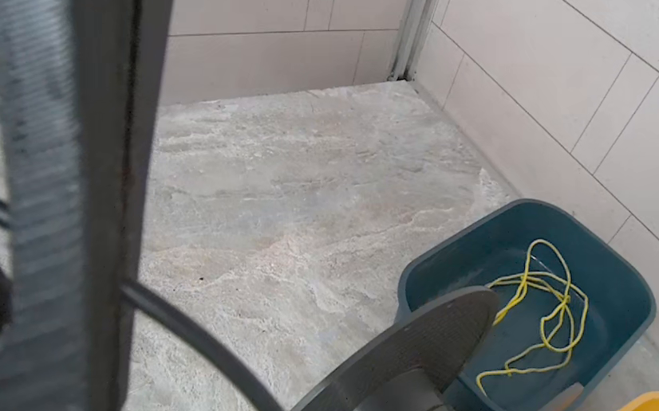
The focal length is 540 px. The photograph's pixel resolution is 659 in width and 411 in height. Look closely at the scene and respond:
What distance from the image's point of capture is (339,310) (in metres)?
0.487

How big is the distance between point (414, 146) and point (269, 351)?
348mm

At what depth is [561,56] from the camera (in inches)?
24.31

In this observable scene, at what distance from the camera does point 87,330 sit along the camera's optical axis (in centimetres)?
6.8

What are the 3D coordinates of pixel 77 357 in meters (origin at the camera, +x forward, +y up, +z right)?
(0.068, -0.018, -0.031)

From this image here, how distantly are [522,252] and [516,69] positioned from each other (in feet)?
0.766

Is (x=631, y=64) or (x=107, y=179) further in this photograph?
(x=631, y=64)

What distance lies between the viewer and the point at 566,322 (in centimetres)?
51.9

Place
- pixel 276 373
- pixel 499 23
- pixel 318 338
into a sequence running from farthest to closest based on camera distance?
pixel 499 23
pixel 318 338
pixel 276 373

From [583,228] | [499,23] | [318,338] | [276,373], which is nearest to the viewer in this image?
[276,373]

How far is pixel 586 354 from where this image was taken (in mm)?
493

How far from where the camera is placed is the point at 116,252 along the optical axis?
7.1cm

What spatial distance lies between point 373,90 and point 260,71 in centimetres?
15.9

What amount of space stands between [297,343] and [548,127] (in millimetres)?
403

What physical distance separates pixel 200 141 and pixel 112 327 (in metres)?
0.560

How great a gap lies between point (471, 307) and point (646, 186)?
377 millimetres

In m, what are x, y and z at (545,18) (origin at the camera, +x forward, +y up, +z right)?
(0.629, 0.200, 0.252)

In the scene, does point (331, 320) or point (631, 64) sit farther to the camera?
point (631, 64)

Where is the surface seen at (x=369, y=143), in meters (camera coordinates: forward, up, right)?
(0.676, 0.068, 0.051)

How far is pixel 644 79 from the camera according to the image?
1.764ft

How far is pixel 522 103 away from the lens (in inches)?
26.58

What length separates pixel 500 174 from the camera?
69.6 cm

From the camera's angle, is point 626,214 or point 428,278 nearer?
point 428,278
